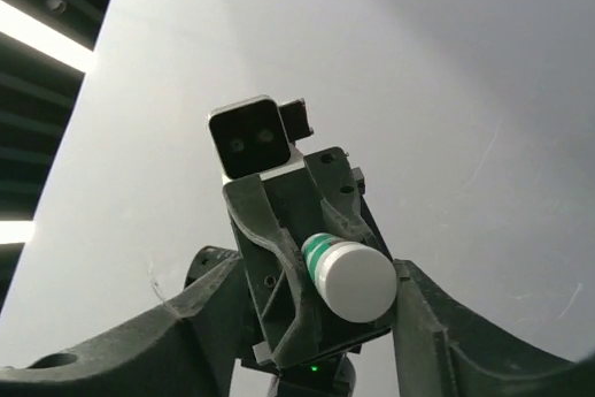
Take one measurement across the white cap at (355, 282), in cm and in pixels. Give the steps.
True size ≈ 2.0 cm
Opposite edges: (338, 316), (372, 249)
Size in pixels = √((372 − 338)² + (316 − 249)²) = 75 px
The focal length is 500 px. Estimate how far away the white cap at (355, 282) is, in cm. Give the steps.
Depth = focal length × true size / size in pixels = 500 × 2.0 / 75 = 13.3 cm
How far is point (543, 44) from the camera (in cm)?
69.7
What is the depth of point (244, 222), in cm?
24.0
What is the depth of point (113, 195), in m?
0.758
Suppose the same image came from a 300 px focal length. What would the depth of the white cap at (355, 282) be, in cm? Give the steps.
Depth = focal length × true size / size in pixels = 300 × 2.0 / 75 = 8.0 cm
